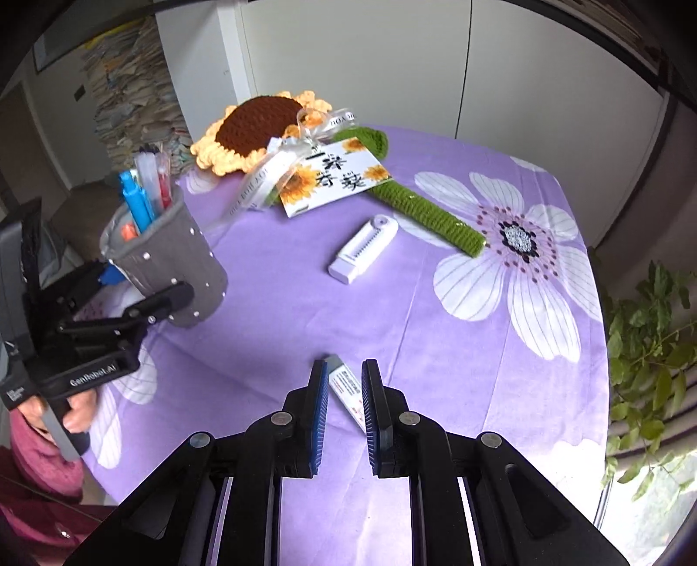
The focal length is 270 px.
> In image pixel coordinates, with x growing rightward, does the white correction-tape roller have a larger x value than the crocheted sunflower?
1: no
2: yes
2
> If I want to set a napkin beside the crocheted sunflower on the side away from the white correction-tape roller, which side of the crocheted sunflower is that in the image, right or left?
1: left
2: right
1
